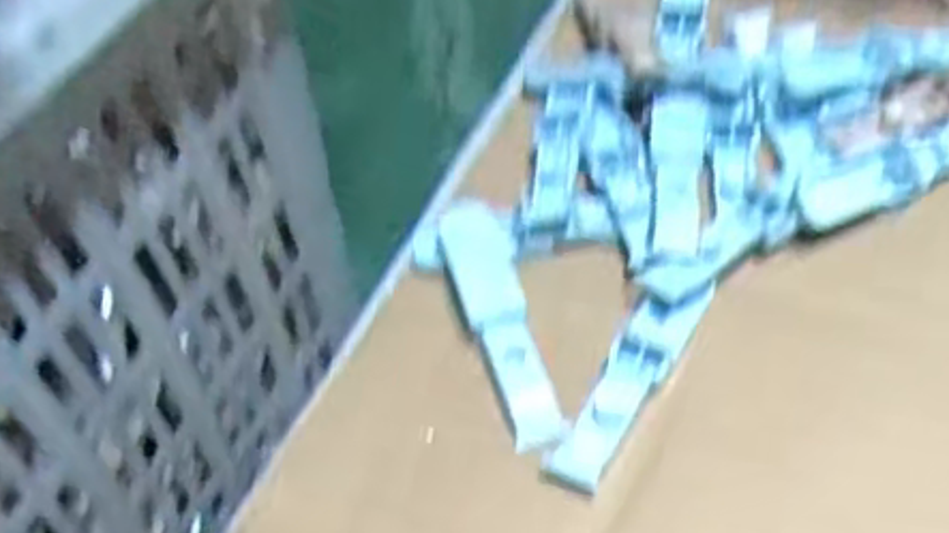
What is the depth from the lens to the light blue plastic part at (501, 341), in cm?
42.9
